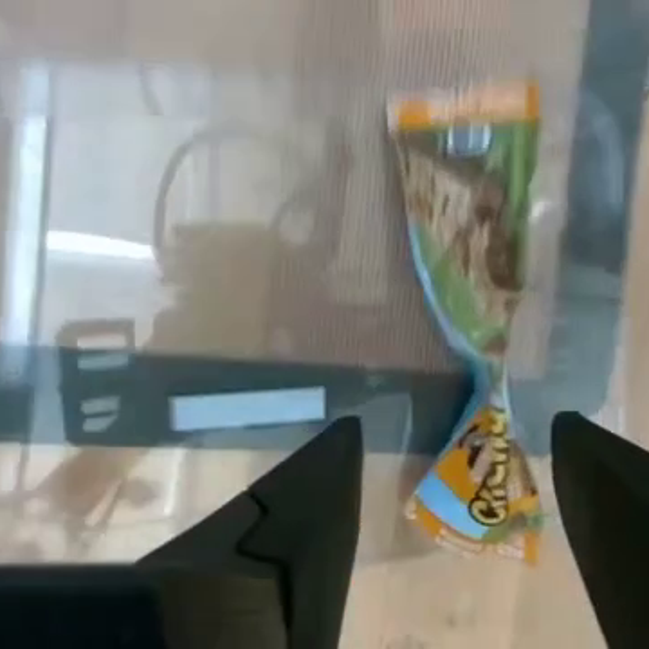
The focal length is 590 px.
> Relative to the gripper, how far over to the left or right is the twisted tan-green granola bar at x=467, y=237? Give it in cm.
right 1 centimeter
> How much should the hand move up or down, in its own frame, to line up with the twisted tan-green granola bar at x=467, y=237? Give it in cm.
up 2 centimeters
> how far away is the twisted tan-green granola bar at x=467, y=237 from the camera in this shot
Give it in cm.
18 centimeters
